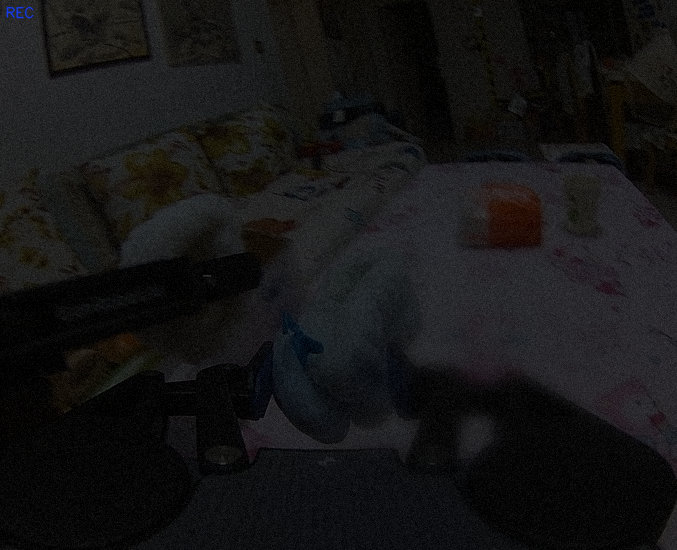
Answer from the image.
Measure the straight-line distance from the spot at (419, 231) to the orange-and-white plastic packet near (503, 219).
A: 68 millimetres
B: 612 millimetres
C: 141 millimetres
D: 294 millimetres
C: 141 millimetres
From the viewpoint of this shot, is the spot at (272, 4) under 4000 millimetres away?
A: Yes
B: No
A: Yes
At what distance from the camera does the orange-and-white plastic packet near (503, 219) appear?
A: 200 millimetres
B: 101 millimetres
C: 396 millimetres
C: 396 millimetres
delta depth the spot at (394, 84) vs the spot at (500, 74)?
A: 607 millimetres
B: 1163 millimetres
A: 607 millimetres
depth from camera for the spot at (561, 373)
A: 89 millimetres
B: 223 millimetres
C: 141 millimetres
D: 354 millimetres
B: 223 millimetres
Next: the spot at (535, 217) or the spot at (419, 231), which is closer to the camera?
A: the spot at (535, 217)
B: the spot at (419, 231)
A: the spot at (535, 217)
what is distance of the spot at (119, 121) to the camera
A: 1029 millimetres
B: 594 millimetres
A: 1029 millimetres
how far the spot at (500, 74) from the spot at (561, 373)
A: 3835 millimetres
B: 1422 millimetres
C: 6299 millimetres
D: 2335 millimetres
A: 3835 millimetres
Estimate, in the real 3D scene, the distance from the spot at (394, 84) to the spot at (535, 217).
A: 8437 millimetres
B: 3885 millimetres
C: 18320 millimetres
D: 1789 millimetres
B: 3885 millimetres
